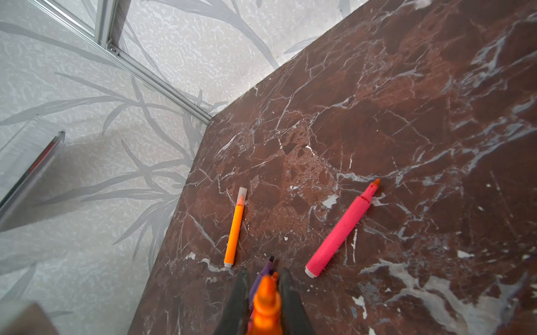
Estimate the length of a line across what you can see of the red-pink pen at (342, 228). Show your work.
True size ≈ 12.3 cm
Opposite edges: (308, 275), (379, 179)
Size in pixels = √((379 − 308)² + (275 − 179)²) = 119 px
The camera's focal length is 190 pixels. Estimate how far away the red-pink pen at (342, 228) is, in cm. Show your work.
Depth = focal length × true size / size in pixels = 190 × 12.3 / 119 = 19.6 cm
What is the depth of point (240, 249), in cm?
32.0
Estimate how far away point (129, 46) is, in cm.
60.3
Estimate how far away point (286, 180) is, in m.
0.309
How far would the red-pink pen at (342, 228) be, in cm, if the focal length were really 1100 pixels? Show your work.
Depth = focal length × true size / size in pixels = 1100 × 12.3 / 119 = 113.7 cm
